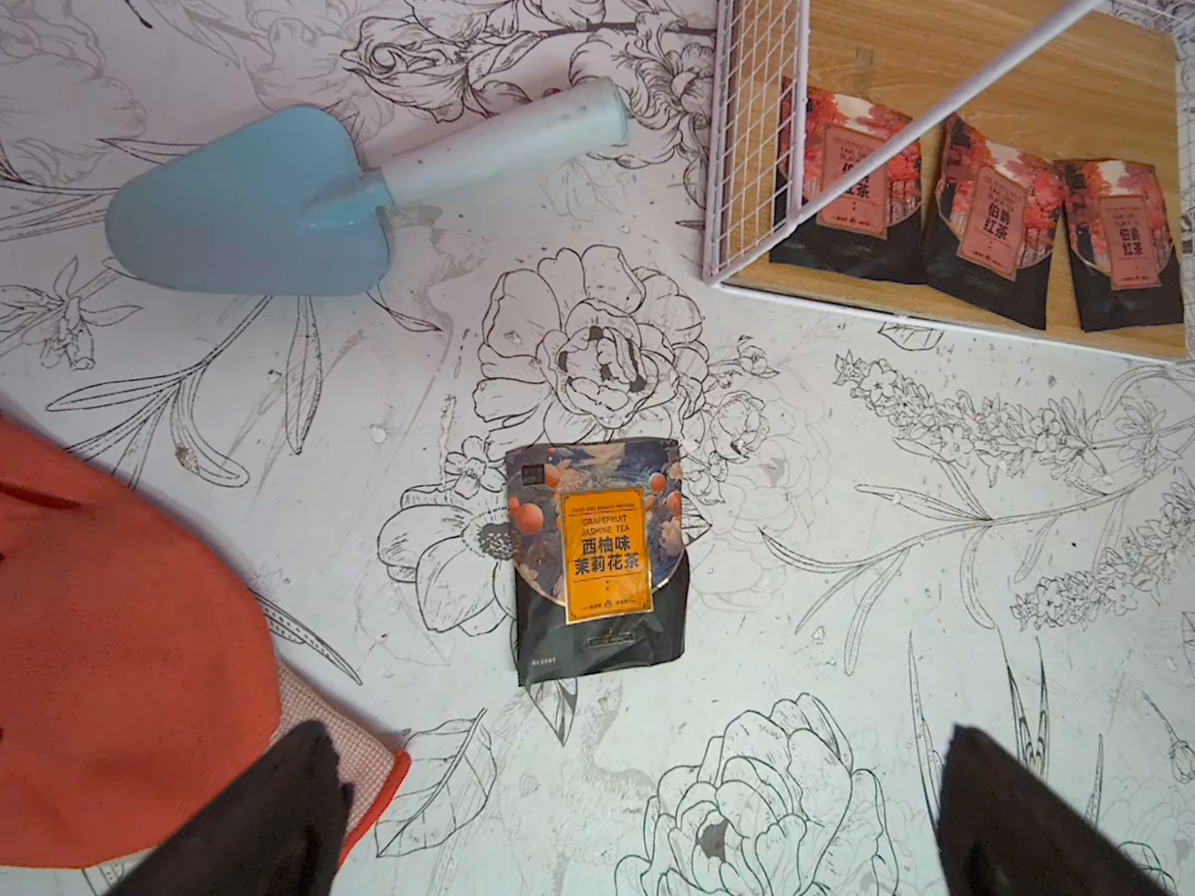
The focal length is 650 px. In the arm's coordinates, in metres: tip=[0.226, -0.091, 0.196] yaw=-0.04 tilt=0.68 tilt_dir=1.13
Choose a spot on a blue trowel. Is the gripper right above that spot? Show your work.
Blue trowel: pixel (268, 204)
Where the gripper would land: (513, 592)
Offset right in the image ≈ -0.099 m
Offset up in the image ≈ 0.143 m
Image right, in the arm's axes = (cos(yaw), sin(yaw)) = (cos(-0.04), sin(-0.04)) = (0.999, -0.040)
Image up, in the arm's axes = (-sin(yaw), cos(yaw)) = (0.040, 0.999)
Move = offset right × image right + offset up × image up = -0.099 × (0.999, -0.040) + 0.143 × (0.040, 0.999) = (-0.093, 0.147) m
New position = tip + move = (0.226, -0.091) + (-0.093, 0.147) = (0.133, 0.056) m
Distance to move = √((-0.093)² + 0.147²) = 0.174 m
Lined up (within 0.02 m)? 0.174 ≥ 0.02, so no
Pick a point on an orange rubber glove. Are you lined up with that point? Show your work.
Orange rubber glove: pixel (16, 627)
Where the gripper would land: (513, 592)
Offset right in the image ≈ -0.162 m
Offset up in the image ≈ -0.003 m
Image right, in the arm's axes = (cos(yaw), sin(yaw)) = (cos(-0.04), sin(-0.04)) = (0.999, -0.040)
Image up, in the arm's axes = (-sin(yaw), cos(yaw)) = (0.040, 0.999)
Move = offset right × image right + offset up × image up = -0.162 × (0.999, -0.040) + (-0.003) × (0.040, 0.999) = (-0.162, 0.003) m
New position = tip + move = (0.226, -0.091) + (-0.162, 0.003) = (0.064, -0.088) m
Distance to move = √((-0.162)² + 0.003²) = 0.162 m
Lined up (within 0.02 m)? 0.162 ≥ 0.02, so no
